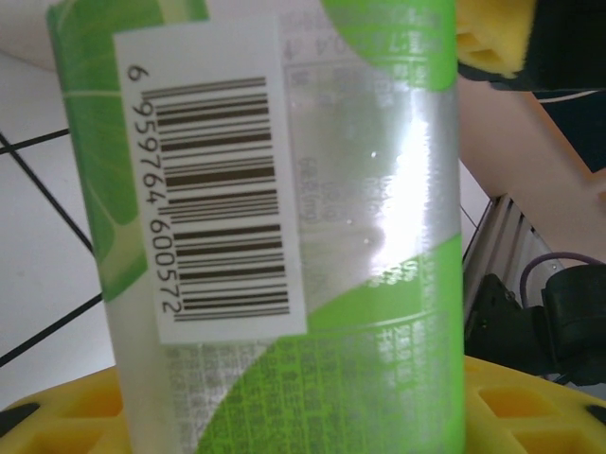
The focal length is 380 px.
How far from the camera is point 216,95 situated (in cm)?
4.7

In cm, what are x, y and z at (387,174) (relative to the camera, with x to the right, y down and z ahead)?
(1.2, -0.7, 5.0)

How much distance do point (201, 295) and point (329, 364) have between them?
1.9 cm

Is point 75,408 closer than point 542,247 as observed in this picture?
Yes

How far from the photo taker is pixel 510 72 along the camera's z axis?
5.12 inches

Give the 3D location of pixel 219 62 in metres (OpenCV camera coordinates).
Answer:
(-0.010, -0.021, 0.046)

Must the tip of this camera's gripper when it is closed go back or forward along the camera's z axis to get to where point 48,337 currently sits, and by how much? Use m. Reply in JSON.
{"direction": "forward", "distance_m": 0.094}

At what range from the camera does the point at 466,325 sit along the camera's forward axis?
0.392m

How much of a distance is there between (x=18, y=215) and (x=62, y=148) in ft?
0.167

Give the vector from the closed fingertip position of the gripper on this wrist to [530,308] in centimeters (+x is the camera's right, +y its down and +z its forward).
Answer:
(22.2, 4.3, 26.7)

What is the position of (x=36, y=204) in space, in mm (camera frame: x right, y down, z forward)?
(-149, -14, 209)

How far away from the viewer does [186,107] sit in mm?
48

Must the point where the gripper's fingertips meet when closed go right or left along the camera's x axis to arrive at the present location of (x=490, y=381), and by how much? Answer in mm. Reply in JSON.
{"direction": "right", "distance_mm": 35}

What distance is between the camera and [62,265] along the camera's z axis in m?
0.205

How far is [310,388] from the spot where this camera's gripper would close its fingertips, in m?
0.046

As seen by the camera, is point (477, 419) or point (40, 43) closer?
point (477, 419)

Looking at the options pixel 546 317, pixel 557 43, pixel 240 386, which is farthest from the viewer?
pixel 546 317

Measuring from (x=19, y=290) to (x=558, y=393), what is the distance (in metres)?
0.226

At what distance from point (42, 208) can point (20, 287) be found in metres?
0.046

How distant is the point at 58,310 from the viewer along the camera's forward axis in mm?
195

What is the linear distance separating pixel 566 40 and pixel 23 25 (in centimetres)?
27.2

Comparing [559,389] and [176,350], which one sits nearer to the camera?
[176,350]

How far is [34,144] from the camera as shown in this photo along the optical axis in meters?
0.222

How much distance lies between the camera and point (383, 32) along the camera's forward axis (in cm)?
4.6

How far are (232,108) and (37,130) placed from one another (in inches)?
9.40

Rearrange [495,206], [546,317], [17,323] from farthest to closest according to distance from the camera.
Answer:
[495,206]
[546,317]
[17,323]

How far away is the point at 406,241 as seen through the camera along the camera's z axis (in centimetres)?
5.1
